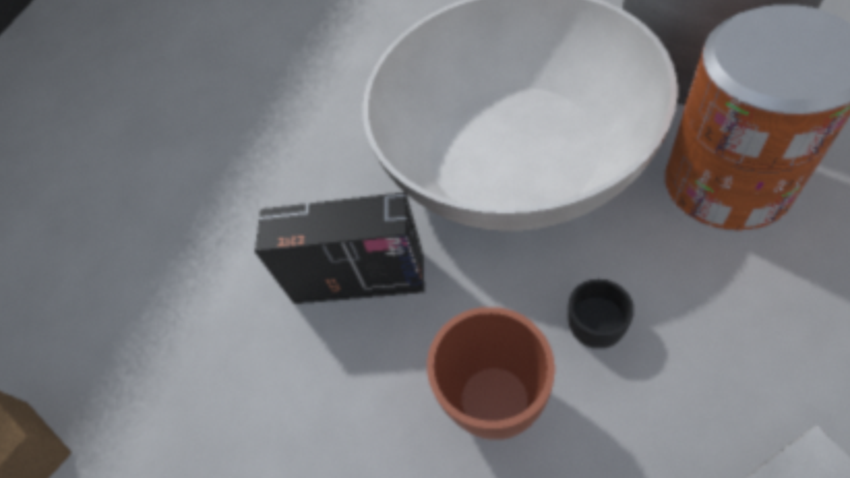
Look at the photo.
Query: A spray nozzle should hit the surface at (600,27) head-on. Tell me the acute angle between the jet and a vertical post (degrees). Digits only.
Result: 75
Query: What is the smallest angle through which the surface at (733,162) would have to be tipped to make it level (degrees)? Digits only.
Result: 90
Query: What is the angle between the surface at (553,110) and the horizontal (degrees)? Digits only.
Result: 0
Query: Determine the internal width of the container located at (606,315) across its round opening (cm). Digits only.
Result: 3
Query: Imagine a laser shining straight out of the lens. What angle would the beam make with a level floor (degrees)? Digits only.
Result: 57
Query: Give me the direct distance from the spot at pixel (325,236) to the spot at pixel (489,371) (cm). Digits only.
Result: 12
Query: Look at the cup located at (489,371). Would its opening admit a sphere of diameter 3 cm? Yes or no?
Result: Yes.
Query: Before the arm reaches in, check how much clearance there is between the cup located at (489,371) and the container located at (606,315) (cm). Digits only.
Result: 3
